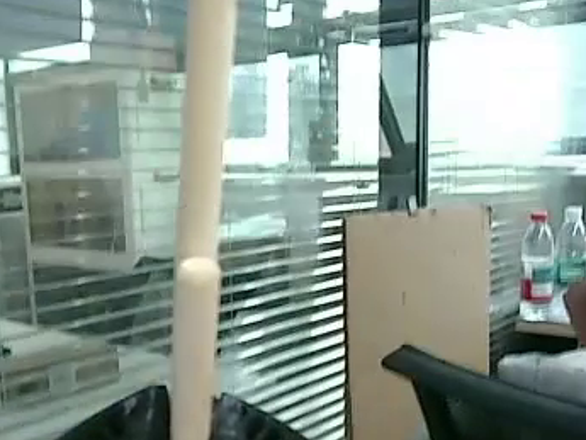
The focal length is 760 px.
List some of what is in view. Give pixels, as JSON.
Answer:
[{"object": "wooden chopstick", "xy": [211, 138]}]

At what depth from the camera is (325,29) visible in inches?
39.86

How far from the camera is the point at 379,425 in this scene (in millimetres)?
1086

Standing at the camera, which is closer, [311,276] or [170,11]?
[170,11]

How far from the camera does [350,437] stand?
41.60 inches

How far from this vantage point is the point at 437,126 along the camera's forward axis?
119.7cm

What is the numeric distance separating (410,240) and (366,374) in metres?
0.21

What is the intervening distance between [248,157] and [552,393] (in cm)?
47.4

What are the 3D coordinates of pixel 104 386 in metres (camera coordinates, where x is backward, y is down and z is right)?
(-0.799, 0.178, -0.202)

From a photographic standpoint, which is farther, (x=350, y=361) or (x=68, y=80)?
(x=350, y=361)

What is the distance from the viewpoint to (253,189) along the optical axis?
0.94 meters

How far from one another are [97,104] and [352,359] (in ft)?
1.61

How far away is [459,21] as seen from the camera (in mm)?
1237

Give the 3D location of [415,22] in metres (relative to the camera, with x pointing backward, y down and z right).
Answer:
(-1.167, -0.284, 0.176)

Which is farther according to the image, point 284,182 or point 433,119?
point 433,119

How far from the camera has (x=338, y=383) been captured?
1074 mm

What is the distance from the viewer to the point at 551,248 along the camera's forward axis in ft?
4.73

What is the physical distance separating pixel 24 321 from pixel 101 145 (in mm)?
196
